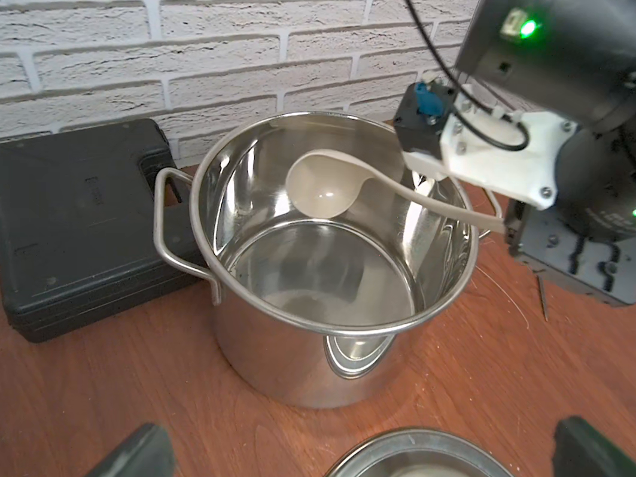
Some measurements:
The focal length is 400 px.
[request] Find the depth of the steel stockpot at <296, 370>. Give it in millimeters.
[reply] 360 mm
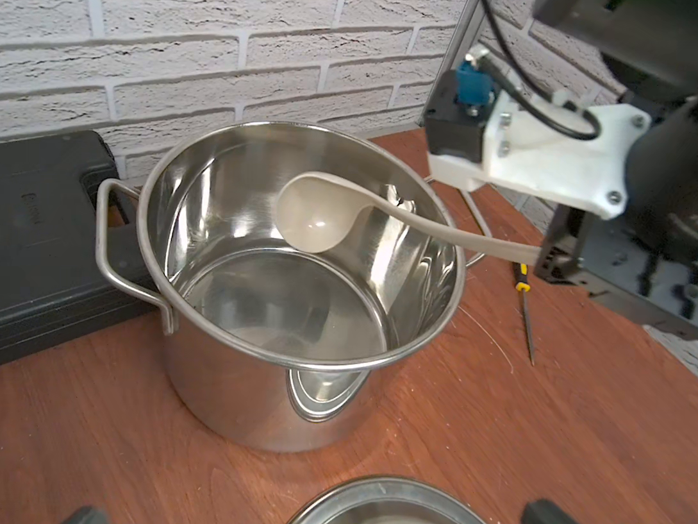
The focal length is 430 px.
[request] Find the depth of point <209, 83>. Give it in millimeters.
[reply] 562 mm
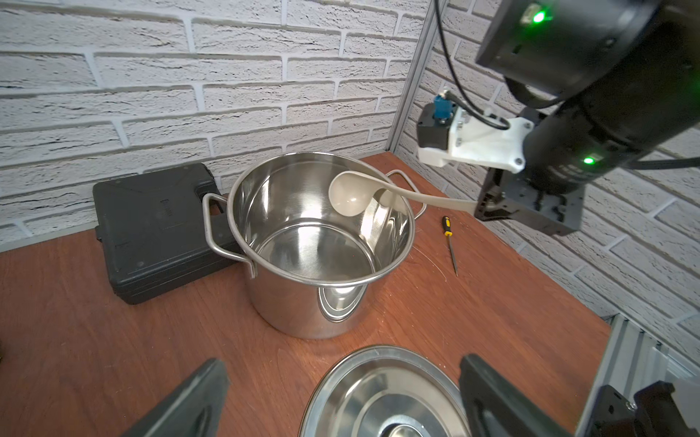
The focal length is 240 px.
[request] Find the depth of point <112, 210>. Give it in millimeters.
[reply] 400 mm
